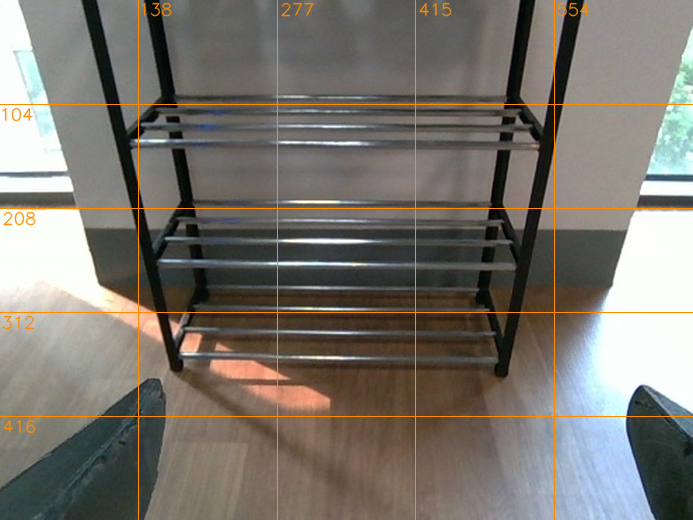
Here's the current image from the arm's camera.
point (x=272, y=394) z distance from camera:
78.5 centimetres
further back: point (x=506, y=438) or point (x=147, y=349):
point (x=147, y=349)
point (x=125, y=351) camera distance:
85.7 centimetres
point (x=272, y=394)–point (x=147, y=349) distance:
22.3 centimetres
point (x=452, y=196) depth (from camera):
93.3 centimetres
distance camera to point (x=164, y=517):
62.8 centimetres
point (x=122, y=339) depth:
87.9 centimetres
